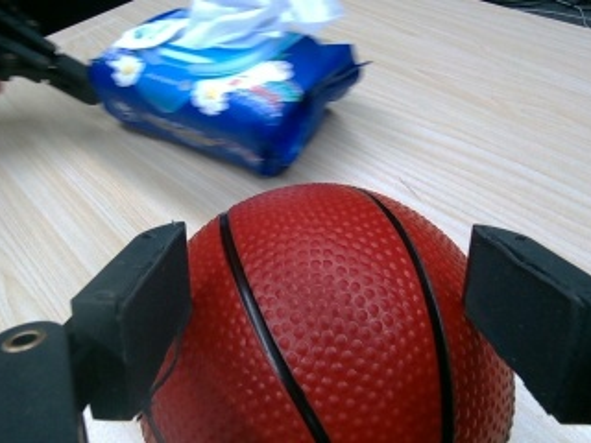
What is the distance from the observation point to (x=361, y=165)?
0.297 m

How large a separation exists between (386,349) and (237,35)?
25.6 cm

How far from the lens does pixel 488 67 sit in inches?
14.66

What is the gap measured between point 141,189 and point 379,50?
269mm

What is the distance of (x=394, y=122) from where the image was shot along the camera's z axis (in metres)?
0.328

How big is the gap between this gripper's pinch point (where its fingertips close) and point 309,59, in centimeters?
19.9

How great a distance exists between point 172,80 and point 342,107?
0.143m

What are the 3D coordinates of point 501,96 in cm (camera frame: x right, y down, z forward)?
(17.5, -10.6, 34.1)

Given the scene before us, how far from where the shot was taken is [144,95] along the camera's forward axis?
0.282 meters

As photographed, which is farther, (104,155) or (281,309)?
(104,155)

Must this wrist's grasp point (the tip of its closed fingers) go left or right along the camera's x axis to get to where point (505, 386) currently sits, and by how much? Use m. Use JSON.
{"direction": "right", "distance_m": 0.045}

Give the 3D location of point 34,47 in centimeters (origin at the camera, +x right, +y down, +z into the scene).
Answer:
(-19.5, -13.1, 29.6)

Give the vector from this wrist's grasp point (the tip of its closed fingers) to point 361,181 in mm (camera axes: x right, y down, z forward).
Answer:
(39, -35, 174)

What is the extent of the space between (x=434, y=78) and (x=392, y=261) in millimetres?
321

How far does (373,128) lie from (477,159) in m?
0.082

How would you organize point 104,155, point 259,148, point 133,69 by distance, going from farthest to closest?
point 104,155, point 133,69, point 259,148

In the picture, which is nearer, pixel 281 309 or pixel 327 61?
pixel 281 309

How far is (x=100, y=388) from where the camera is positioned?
6.4cm

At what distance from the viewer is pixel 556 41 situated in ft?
1.297

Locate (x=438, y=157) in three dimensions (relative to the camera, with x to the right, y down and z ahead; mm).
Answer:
(106, -47, 299)

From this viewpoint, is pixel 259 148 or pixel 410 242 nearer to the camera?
pixel 410 242

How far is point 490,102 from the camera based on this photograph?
0.337 metres

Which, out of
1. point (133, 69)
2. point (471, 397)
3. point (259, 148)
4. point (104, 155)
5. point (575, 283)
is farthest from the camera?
point (104, 155)

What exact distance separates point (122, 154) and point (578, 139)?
35.4 centimetres

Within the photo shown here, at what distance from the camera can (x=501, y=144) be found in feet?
0.996

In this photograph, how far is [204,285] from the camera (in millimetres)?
98

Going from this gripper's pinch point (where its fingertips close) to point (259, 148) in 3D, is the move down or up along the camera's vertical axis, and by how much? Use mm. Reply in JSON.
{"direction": "up", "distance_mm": 53}
